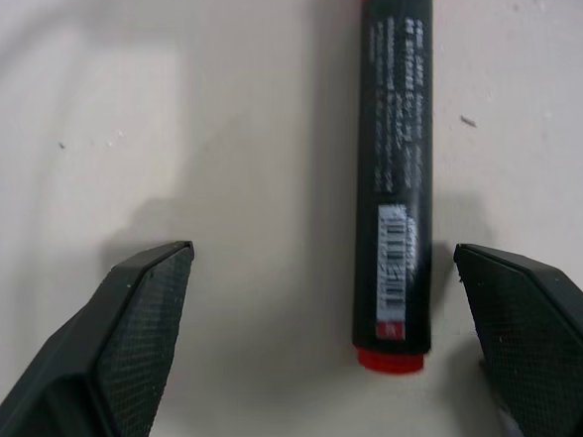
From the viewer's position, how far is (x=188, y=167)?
0.347 ft

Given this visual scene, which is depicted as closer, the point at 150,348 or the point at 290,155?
the point at 150,348

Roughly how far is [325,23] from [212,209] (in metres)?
0.058

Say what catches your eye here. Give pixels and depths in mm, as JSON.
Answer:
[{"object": "marker", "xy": [394, 174], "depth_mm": 90}]

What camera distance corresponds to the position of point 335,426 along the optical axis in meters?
0.098

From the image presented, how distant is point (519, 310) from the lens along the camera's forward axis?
73 mm

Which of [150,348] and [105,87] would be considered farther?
[105,87]

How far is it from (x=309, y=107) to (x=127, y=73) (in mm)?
51

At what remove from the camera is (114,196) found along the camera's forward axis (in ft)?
0.349

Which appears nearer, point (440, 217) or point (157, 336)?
point (157, 336)

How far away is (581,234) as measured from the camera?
10.0cm

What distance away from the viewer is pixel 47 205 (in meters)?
0.107

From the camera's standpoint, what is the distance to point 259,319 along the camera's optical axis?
0.331 feet

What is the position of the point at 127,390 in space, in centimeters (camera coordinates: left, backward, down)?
(2.8, -6.6, 2.9)

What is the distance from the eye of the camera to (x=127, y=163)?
107 millimetres

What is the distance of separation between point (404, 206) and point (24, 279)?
10.1cm

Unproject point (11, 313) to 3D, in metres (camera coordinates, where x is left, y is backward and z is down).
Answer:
(0.075, -0.104, 0.025)

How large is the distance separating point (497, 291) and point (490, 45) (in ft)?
0.219
